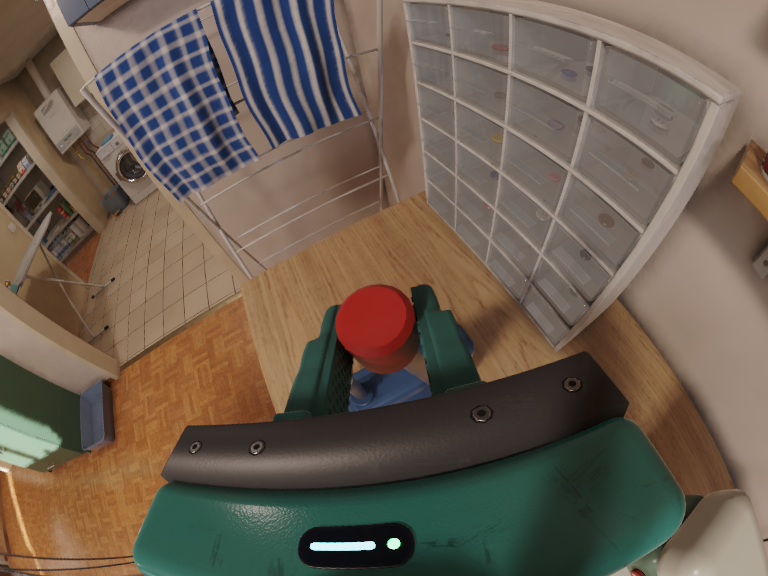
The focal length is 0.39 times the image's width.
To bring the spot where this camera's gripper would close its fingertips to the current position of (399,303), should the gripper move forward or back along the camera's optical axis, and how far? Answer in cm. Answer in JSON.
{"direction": "back", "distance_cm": 3.6}

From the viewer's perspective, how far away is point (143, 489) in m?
1.03

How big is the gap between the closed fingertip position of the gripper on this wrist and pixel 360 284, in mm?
400

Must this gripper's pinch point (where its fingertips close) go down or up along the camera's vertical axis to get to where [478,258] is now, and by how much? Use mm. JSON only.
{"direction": "up", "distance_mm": 66}

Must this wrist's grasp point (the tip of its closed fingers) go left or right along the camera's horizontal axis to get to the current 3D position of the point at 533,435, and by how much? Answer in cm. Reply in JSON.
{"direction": "right", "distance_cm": 2.8}

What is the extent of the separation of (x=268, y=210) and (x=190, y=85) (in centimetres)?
89.0

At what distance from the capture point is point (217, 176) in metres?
0.55

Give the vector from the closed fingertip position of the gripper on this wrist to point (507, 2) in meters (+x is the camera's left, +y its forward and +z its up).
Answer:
(-0.133, 0.048, 0.317)

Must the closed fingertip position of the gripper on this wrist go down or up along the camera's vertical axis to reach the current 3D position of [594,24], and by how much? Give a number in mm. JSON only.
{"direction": "up", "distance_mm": 239}

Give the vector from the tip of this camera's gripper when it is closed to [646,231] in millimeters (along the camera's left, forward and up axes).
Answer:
(-226, 36, 61)

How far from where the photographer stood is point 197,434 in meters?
0.07

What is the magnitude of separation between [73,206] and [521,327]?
14.347 feet

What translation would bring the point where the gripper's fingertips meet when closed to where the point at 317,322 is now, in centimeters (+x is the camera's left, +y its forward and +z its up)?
(11.6, 37.0, -4.9)

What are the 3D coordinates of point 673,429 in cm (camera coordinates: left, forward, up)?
(-48.3, 29.8, -23.6)

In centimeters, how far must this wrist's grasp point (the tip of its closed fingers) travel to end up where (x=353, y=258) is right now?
44.1

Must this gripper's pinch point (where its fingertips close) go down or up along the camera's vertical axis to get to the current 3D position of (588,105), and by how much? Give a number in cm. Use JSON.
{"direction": "up", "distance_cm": 16.6}

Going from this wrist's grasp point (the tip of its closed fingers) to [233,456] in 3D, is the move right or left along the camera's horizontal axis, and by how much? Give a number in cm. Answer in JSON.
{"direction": "left", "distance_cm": 3.4}

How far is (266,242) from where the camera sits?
1.38m

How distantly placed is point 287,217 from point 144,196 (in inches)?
108.52

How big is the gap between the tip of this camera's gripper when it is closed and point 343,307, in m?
0.04
